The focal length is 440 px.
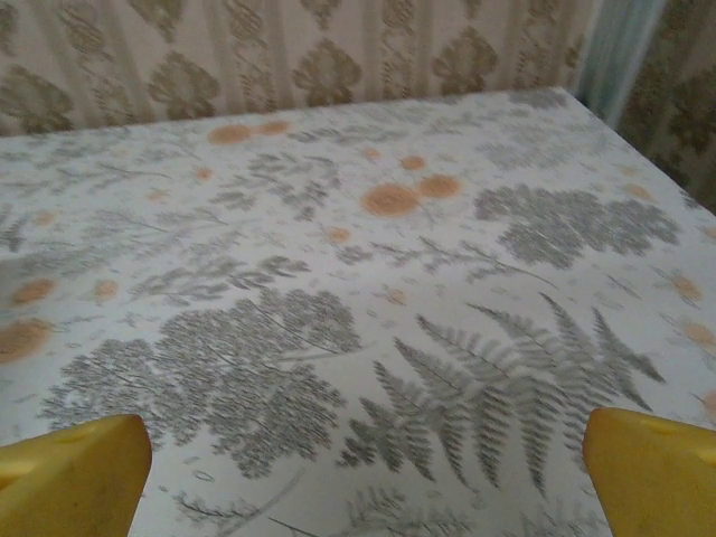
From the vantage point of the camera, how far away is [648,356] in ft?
0.70

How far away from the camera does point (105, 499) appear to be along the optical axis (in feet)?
0.26

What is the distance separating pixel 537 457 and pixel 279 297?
15.4 centimetres

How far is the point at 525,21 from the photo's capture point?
16.76 inches

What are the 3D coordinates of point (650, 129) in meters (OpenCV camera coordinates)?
(0.282, -0.135, 0.421)

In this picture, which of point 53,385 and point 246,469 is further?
point 53,385

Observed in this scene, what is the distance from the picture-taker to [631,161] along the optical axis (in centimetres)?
34.5

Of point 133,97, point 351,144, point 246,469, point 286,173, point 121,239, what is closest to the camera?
point 246,469

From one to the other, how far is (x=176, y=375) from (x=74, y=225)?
17.0cm

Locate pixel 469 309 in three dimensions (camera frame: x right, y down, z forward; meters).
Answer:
(0.060, 0.023, 0.241)

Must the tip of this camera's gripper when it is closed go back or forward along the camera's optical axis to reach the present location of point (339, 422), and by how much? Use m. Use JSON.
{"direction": "forward", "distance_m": 0.103}

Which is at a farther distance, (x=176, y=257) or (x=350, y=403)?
(x=176, y=257)

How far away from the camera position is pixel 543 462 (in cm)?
18.0

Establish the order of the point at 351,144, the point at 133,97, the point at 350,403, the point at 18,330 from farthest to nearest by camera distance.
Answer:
the point at 133,97 → the point at 351,144 → the point at 18,330 → the point at 350,403

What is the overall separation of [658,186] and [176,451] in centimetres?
35.6

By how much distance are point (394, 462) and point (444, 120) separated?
322 millimetres

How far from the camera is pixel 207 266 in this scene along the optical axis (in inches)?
10.80

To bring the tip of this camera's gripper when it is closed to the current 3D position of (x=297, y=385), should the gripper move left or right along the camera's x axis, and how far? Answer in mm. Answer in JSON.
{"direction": "left", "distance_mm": 32}

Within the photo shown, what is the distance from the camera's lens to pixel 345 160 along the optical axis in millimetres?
362

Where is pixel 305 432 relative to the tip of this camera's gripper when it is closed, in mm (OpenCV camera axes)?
(-26, 37, 100)

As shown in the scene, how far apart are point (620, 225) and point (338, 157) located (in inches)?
8.52

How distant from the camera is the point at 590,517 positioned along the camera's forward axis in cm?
16.4

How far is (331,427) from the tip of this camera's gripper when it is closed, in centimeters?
10.8

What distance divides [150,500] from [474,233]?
228mm

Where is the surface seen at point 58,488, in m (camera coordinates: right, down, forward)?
(-0.048, 0.035, 0.068)

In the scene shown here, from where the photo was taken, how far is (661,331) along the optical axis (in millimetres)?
225

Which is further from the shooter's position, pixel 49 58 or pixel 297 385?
pixel 49 58
